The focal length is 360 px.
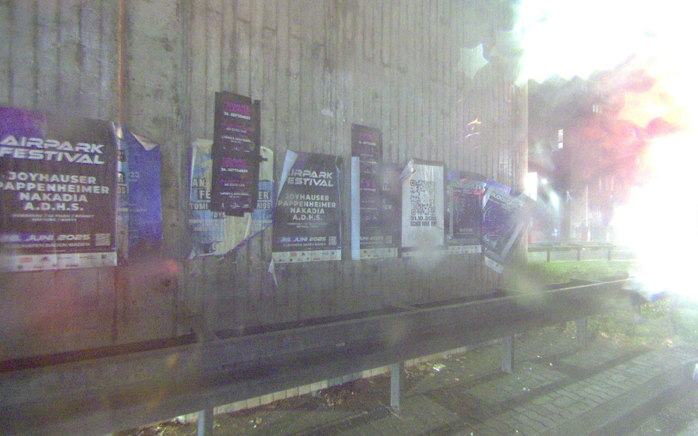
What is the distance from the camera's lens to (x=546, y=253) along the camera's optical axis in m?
12.4

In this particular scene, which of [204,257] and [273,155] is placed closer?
[204,257]

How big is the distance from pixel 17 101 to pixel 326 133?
6.20ft

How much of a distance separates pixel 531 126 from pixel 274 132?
3.06 metres

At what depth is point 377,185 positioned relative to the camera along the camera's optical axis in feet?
10.4

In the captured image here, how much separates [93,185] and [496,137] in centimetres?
388

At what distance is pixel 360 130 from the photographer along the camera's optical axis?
3.12 metres

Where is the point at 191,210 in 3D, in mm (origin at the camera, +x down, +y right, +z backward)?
(-48, -1056, -2415)

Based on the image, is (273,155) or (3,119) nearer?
(3,119)

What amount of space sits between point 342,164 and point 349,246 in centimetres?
66

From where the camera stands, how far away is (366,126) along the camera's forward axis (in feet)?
10.3

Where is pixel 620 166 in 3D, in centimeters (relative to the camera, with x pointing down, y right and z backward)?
(-682, 3754, -4932)

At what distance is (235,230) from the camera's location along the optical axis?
100 inches

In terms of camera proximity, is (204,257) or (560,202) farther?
(560,202)

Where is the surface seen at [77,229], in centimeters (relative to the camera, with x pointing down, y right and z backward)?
(6, -156, -207)

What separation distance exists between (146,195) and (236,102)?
0.86 meters

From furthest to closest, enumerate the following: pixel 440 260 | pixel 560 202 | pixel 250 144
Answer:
pixel 560 202 → pixel 440 260 → pixel 250 144

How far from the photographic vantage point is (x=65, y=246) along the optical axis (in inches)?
80.6

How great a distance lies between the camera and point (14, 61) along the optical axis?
1.94m

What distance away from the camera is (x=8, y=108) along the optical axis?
6.26 ft

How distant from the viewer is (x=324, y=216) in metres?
2.92

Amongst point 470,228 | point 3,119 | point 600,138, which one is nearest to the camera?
point 3,119

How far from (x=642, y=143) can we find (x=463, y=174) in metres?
65.5
